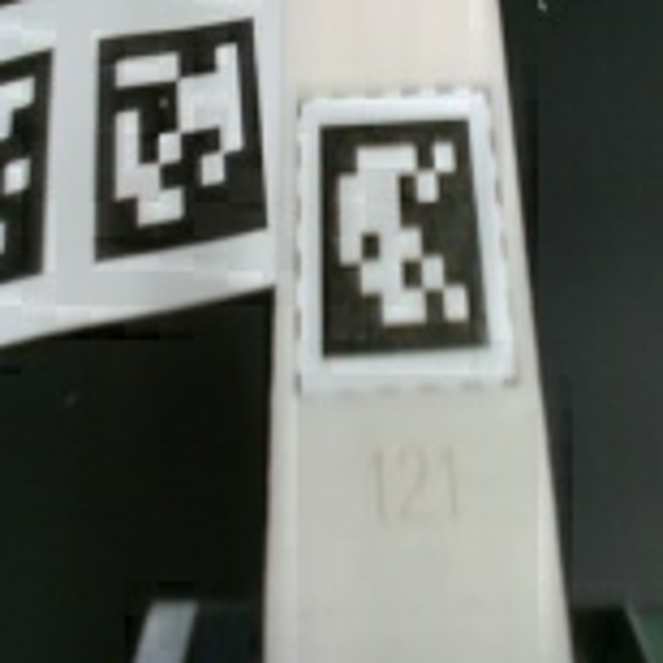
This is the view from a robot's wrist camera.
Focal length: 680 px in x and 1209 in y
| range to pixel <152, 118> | 0.210 metres |
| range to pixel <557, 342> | 0.184 metres |
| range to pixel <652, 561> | 0.166 metres |
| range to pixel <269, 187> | 0.202 metres |
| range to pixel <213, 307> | 0.191 metres |
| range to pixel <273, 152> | 0.206 metres |
